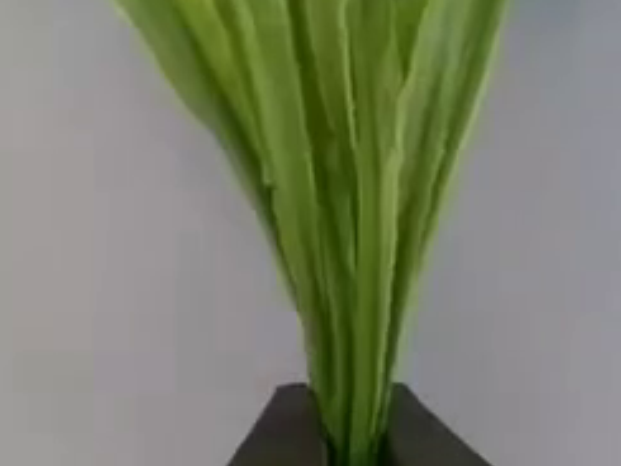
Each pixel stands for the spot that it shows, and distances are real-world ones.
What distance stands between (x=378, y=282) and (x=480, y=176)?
52 millimetres

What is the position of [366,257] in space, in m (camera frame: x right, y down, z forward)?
(0.007, 0.003, 0.110)

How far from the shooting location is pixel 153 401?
0.154 m

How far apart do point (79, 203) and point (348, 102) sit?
2.59 inches

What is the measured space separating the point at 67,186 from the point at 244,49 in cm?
5.7

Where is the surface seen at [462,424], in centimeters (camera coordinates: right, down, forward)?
(2.8, 3.6, 15.2)

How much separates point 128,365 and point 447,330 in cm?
6.1

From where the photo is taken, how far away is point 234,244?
0.506 ft

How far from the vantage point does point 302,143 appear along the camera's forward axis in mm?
112

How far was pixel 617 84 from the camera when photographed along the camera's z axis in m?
0.154

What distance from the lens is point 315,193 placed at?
0.112 meters

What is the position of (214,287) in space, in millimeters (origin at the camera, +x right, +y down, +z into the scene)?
(-18, 10, 154)

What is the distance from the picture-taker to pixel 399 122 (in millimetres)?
115

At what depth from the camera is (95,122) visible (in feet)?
0.511

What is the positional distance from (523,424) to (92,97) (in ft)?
0.333

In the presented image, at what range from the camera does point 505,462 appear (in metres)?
0.152

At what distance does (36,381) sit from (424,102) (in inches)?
3.58

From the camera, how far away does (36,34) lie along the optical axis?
157 millimetres
